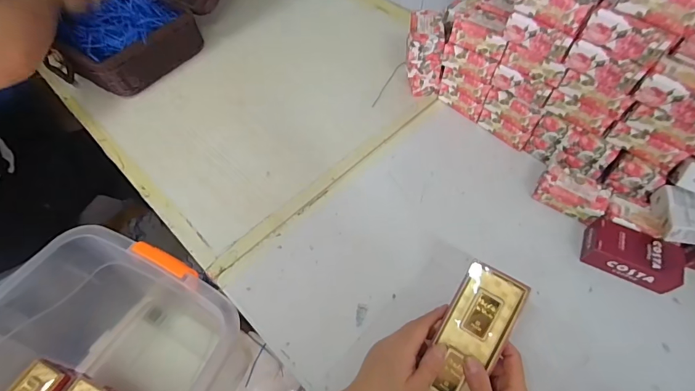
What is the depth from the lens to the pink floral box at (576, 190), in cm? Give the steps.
Opposite edges: (539, 178), (606, 210)
Actual span across the view ≈ 11.1 cm
Span in pixels = √((606 − 539)² + (210 − 178)²) = 74 px
Focal length ≈ 360 px
Depth = focal length × actual span / span in pixels = 360 × 11.1 / 74 = 54.0 cm
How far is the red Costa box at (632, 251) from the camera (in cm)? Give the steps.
Opposite edges: (583, 237), (684, 276)
Actual span across the view ≈ 14.7 cm
Span in pixels = √((684 − 583)² + (276 − 237)²) = 108 px
Depth = focal length × actual span / span in pixels = 360 × 14.7 / 108 = 49.0 cm
